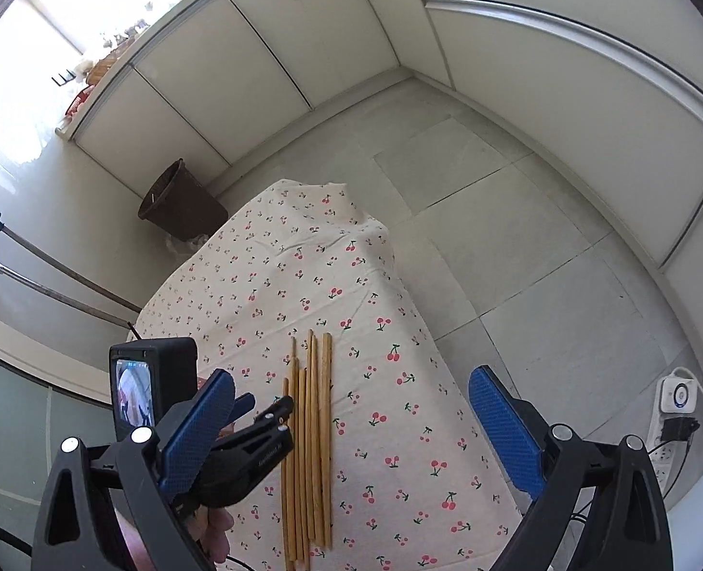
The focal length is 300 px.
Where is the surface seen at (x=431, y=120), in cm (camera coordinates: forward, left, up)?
(81.9, -25.6, 52.7)

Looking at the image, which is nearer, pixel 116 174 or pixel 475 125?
pixel 475 125

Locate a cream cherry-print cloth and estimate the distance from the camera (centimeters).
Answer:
(310, 280), 37.4 centimeters

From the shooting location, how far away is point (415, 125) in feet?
2.76

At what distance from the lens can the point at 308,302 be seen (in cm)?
35.8

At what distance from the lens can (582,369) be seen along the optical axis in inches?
14.96

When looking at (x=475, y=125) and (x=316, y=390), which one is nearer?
(x=316, y=390)

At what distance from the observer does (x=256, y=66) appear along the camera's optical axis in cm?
79.4

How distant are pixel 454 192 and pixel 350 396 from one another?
565 millimetres

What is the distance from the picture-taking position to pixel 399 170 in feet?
2.53

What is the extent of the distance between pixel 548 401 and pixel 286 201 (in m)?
0.55

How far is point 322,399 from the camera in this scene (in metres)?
0.29

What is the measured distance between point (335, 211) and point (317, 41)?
81.5 centimetres

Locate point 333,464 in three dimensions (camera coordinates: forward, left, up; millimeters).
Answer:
(256, 18, -177)

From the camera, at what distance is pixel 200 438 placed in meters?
0.08

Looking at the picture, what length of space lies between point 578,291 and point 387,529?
0.50 m

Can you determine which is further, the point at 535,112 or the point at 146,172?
the point at 146,172

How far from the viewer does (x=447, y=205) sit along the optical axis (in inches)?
25.67
